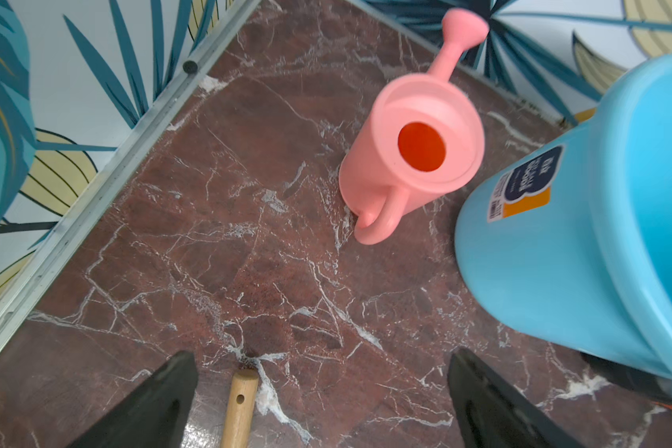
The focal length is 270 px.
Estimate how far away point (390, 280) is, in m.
0.30
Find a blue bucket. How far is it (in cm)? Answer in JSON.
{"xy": [579, 229], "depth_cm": 16.1}
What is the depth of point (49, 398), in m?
0.23
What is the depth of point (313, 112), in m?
0.33
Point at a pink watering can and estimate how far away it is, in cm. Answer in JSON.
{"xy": [382, 177], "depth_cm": 20.8}
